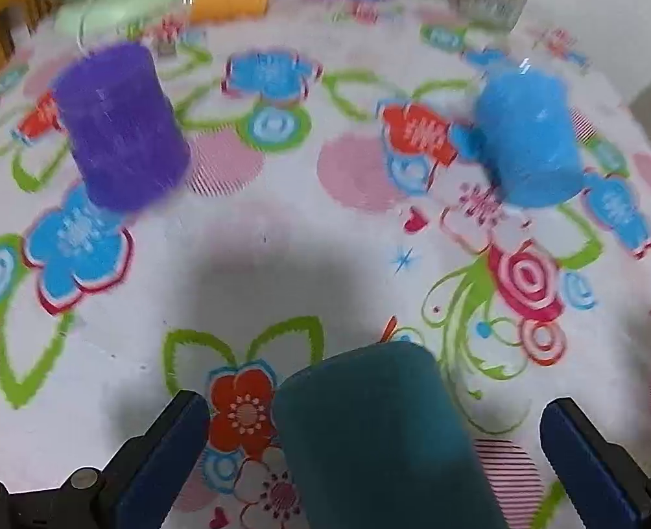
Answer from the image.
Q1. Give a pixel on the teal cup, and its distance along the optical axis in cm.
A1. (400, 482), 10 centimetres

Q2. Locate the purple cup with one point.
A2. (118, 128)

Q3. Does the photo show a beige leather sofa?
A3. No.

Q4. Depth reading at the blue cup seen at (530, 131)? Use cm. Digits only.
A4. 20

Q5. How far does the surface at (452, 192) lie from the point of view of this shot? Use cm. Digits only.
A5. 23

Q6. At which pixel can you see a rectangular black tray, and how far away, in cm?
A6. Not in view.

